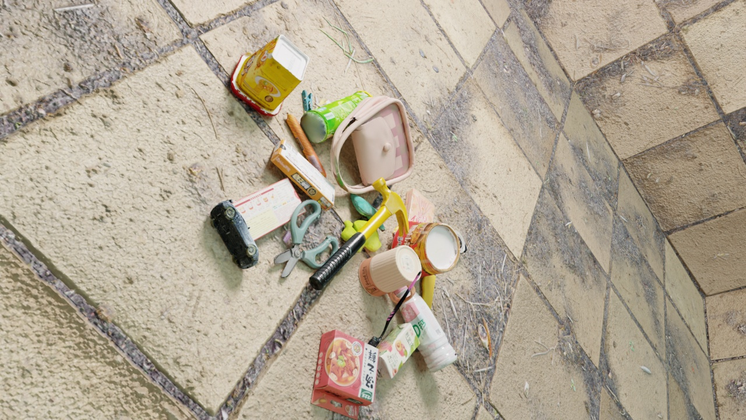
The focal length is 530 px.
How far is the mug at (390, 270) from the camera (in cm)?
110.6
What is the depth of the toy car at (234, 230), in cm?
89.6
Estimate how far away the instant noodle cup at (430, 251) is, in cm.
119.4
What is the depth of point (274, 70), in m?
0.992
